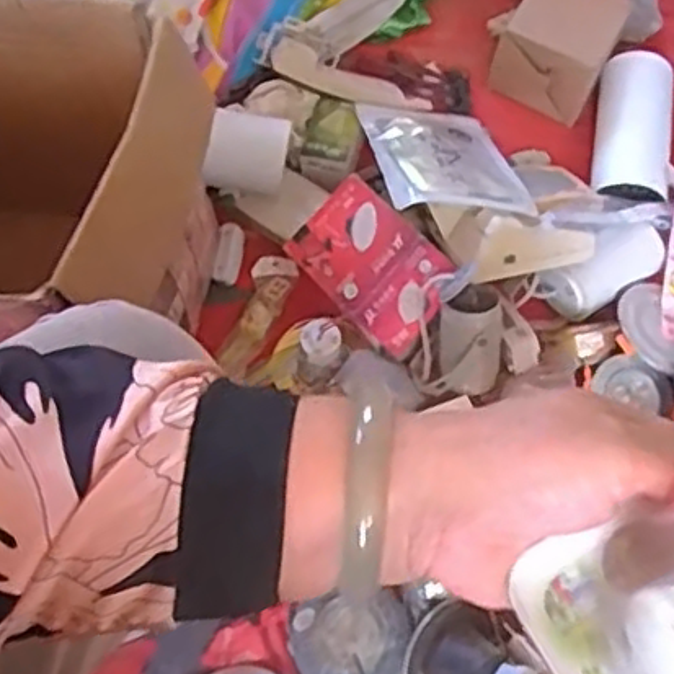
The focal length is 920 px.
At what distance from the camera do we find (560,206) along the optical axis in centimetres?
85.9

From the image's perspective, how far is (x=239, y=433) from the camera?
0.314m

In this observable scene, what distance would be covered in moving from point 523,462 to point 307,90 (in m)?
0.733

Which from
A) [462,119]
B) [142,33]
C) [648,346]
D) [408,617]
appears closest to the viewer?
[142,33]

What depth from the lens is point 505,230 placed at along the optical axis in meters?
0.813

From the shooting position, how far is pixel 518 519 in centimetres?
30.4

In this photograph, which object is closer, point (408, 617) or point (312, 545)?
point (312, 545)

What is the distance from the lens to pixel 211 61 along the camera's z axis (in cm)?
93.6

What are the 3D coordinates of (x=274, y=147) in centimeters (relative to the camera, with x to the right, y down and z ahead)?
(-5.9, -18.0, 85.5)

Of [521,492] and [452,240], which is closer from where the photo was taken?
[521,492]

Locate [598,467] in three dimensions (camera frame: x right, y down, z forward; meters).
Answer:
(0.082, 0.040, 0.293)

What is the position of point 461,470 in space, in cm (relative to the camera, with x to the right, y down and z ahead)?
(4.0, 4.2, 30.1)

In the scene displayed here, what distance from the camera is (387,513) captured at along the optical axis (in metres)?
0.308

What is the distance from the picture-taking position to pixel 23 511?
11.83 inches

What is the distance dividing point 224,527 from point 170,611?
0.103ft

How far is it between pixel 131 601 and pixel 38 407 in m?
0.071

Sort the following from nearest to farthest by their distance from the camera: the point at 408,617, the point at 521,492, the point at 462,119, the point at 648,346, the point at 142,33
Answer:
the point at 521,492
the point at 142,33
the point at 408,617
the point at 648,346
the point at 462,119

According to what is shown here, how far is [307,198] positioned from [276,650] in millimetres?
438

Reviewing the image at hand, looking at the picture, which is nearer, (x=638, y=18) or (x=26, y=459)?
(x=26, y=459)

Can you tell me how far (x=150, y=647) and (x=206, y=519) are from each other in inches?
20.69

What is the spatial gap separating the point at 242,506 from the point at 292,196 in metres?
0.669

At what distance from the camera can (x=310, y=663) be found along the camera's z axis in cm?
73.8

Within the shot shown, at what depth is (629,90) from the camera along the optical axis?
0.949 meters
